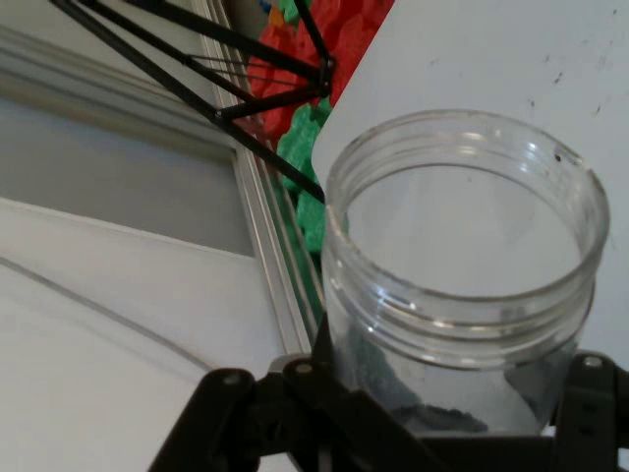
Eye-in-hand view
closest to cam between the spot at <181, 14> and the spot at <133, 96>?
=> The spot at <181, 14>
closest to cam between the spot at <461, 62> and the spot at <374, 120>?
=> The spot at <461, 62>
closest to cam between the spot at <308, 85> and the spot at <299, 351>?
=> The spot at <299, 351>
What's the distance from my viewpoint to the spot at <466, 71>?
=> Around 536 mm
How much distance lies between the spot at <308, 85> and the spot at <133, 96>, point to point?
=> Around 301 mm
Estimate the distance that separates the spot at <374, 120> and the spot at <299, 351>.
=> Around 278 mm
